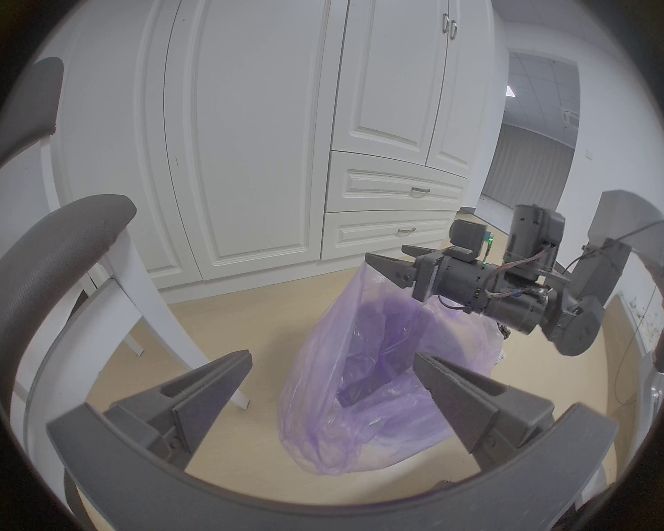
distance from camera to the spot at (196, 191)?
(1) 51.6cm
(2) 23.4cm
(3) 15.8cm
(4) 34.8cm
(4)
For this image, is the camera closer to the spot at (387, 171) or not, when compared with the spot at (245, 157)?
(1) Yes
(2) No
(2)
I need to know which is nearer the camera, the spot at (358, 212) or the spot at (281, 338).
(1) the spot at (281, 338)
(2) the spot at (358, 212)
(1)
distance camera the spot at (199, 276)
(1) 47.5cm
(2) 84.4cm
(3) 150.2cm
(4) 26.7cm
(1)
Let me know the depth of the spot at (437, 383).
(1) 3.1cm
(2) 6.4cm
(2)
